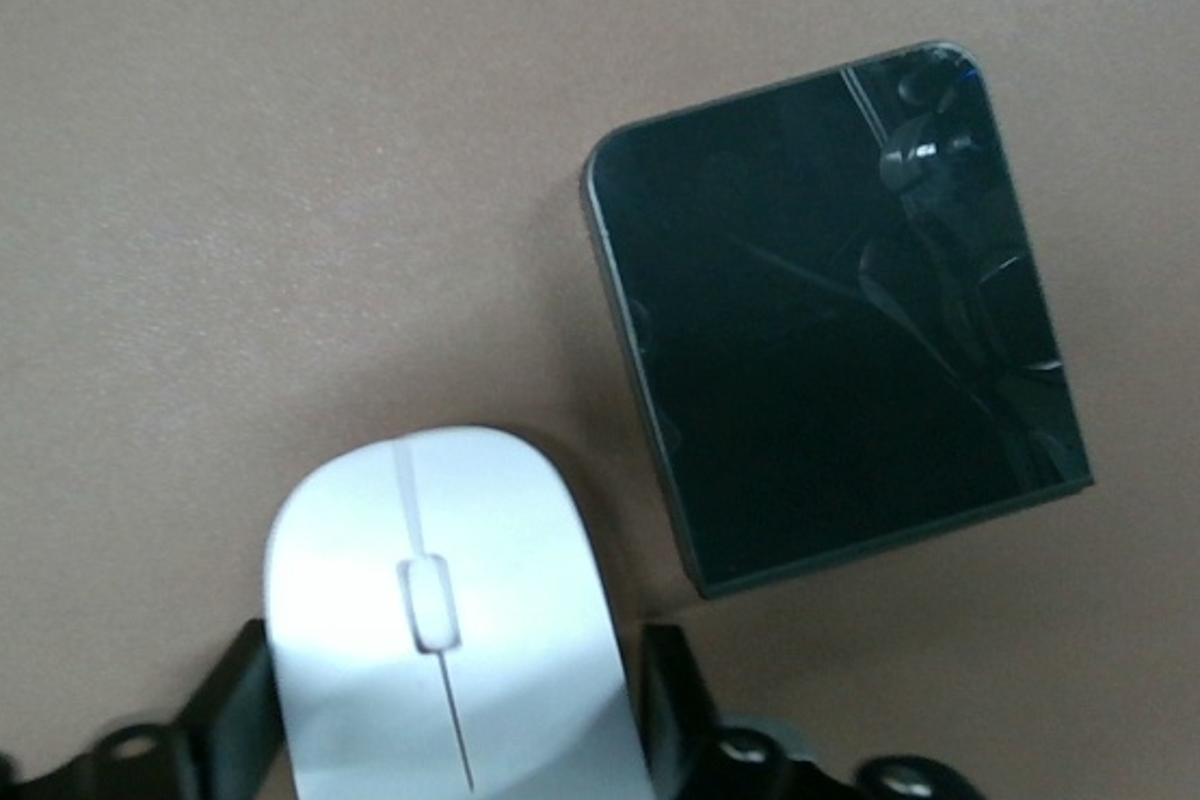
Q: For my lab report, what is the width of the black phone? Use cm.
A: 7.2
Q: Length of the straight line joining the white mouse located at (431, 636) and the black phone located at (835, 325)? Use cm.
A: 8.5
